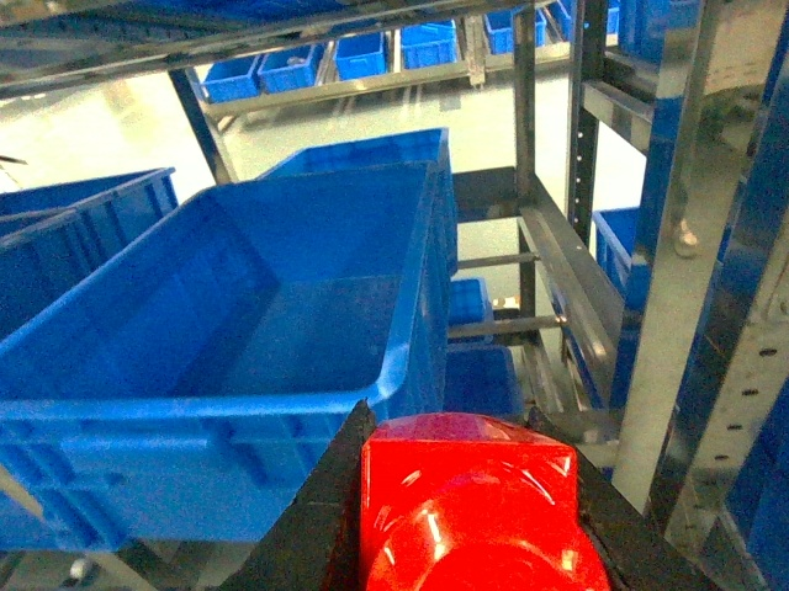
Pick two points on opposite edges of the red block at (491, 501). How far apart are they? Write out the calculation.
Physical size ~ 3.1 cm
Edge pixels: (360, 501), (578, 501)
Apparent size = 578 - 360 = 218 px
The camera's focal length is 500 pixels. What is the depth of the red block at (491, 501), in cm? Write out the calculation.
Depth = focal length * physical size / apparent size = 500 * 3.1 / 218 = 7.1 cm
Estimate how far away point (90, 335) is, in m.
0.454
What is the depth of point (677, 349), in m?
0.351
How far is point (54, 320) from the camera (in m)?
0.420
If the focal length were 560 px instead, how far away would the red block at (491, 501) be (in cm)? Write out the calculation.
Depth = focal length * physical size / apparent size = 560 * 3.1 / 218 = 8.0 cm
